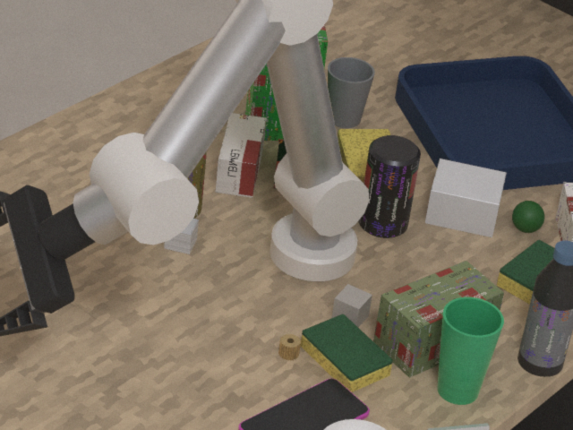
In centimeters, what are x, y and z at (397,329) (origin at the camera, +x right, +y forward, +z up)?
(12.9, 207.9, -13.4)

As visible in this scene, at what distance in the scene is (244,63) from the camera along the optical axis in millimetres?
1905

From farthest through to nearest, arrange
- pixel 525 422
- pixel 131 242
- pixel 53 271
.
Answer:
1. pixel 525 422
2. pixel 131 242
3. pixel 53 271

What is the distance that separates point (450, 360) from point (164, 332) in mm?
345

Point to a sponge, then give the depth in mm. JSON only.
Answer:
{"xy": [346, 353], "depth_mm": 2075}

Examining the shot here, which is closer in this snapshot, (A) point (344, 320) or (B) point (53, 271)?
(B) point (53, 271)

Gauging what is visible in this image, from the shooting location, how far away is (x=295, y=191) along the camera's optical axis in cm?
216.6

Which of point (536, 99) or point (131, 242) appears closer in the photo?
point (131, 242)

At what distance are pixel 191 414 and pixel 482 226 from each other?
52.3cm

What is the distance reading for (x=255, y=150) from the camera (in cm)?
233.2

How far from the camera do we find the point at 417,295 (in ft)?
6.858

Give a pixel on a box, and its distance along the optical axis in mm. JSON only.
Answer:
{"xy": [465, 198], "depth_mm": 2298}

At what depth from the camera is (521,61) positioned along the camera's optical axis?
2623mm

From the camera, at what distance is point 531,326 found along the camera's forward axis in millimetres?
2086

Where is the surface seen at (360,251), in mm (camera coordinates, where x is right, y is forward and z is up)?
(95, 2274, -46)

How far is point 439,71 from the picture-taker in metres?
2.589

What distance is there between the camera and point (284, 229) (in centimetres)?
223.7

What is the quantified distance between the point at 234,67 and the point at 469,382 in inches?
18.14

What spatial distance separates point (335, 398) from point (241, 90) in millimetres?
381
